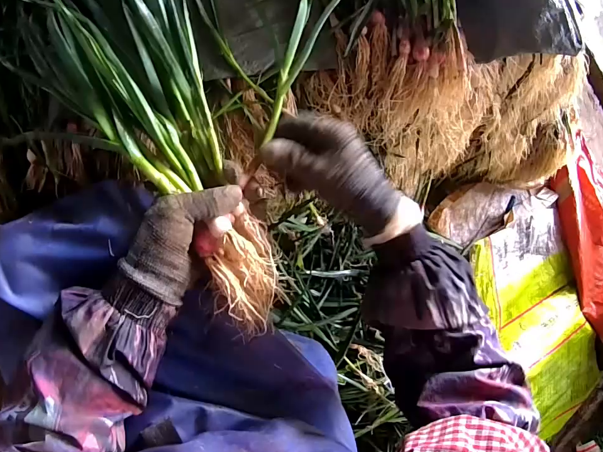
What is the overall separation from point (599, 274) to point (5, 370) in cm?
155.3

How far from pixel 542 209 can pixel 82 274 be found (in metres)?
1.216

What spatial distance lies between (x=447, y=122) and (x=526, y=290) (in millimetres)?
795

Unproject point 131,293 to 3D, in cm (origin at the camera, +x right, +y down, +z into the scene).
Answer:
(-13.1, 5.5, 27.8)

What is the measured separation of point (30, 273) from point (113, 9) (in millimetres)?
282

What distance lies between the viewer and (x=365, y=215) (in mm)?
316

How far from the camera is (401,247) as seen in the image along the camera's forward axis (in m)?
0.320

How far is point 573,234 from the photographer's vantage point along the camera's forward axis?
41.80 inches

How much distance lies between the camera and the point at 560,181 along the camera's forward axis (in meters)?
1.077

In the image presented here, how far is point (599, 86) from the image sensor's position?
4.421 ft

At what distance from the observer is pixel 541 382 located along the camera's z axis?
904 millimetres

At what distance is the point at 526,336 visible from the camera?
0.976 m

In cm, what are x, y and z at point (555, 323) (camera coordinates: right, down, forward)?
(79.8, 31.9, 98.9)

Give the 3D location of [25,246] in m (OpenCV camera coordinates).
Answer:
(-0.244, 0.025, 0.282)

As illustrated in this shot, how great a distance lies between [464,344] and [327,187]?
0.185 meters

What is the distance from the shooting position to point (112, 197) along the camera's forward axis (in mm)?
325

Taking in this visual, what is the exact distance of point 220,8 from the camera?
37.4 centimetres
